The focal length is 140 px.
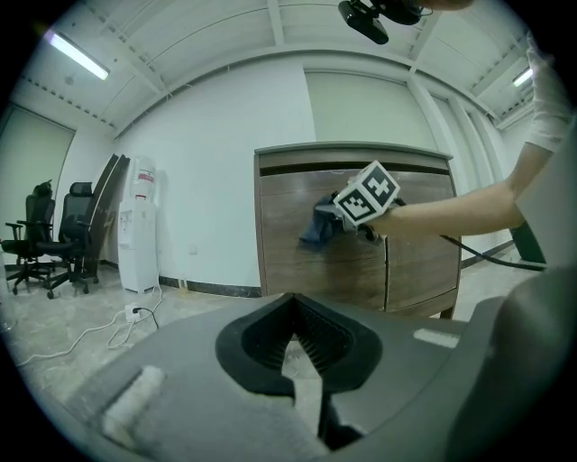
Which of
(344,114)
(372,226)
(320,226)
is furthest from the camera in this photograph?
(344,114)

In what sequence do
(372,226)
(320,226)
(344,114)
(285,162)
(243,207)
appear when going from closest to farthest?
(372,226) → (320,226) → (285,162) → (243,207) → (344,114)

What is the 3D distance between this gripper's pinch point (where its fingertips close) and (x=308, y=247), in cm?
25.9

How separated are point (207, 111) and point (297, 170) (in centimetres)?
149.4

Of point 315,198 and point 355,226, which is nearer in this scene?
point 355,226

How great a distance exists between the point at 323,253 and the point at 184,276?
1.231m

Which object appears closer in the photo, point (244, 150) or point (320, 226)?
point (320, 226)

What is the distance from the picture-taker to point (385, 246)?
13.44 inches

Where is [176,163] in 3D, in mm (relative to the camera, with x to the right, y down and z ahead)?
(-1092, -620, 1032)

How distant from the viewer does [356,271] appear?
0.348m

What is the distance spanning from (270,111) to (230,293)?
1.534 m

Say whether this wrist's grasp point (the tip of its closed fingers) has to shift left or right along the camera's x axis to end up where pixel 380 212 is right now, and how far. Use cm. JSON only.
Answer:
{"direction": "right", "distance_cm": 13.2}

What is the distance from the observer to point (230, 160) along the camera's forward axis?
97.0 centimetres

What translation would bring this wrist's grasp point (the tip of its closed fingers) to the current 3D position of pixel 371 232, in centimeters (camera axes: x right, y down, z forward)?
(16.5, -4.2, 14.3)

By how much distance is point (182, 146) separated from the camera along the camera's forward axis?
1.034 meters

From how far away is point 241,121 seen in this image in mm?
979

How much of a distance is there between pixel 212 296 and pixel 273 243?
2.985ft

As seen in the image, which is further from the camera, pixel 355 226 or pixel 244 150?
pixel 244 150

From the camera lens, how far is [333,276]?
0.354 meters

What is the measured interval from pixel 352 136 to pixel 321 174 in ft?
3.568

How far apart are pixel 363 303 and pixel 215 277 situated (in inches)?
39.87

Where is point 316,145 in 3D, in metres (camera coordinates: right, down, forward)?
(0.086, -0.243, 0.364)

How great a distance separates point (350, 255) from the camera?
351mm

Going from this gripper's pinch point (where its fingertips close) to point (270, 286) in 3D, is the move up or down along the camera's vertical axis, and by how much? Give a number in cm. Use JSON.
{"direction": "down", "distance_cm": 11.7}

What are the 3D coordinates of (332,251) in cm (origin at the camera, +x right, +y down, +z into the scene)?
(12.1, 6.6, 35.7)

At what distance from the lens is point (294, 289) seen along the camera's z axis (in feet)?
1.190

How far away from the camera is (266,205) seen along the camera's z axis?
37.9 cm
